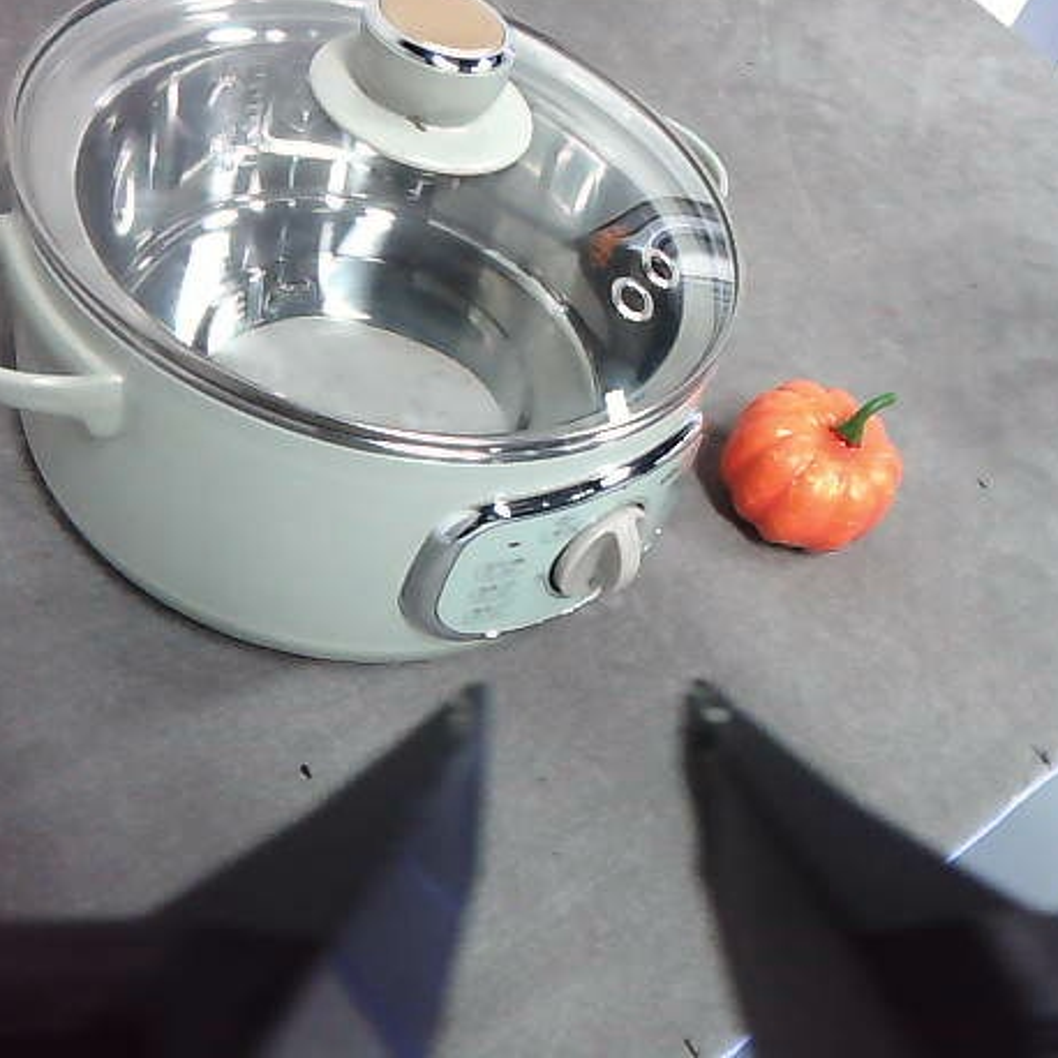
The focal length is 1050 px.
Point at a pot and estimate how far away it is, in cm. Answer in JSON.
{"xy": [373, 282], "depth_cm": 48.0}
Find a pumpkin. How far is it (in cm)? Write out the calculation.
Location: (809, 463)
Endpoints: (725, 450), (900, 479)
Size in the image = √((900 − 725)² + (479 − 450)²) = 177 px
True size ≈ 8.2 cm
Depth = focal length × true size / size in the image = 1050 × 8.2 / 177 = 48.6 cm
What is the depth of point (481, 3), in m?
0.322
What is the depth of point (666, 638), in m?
0.447
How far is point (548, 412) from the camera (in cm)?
45.4
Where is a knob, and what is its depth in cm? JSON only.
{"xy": [599, 562], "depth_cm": 35.1}
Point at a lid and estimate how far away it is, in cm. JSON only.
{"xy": [250, 209], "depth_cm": 42.7}
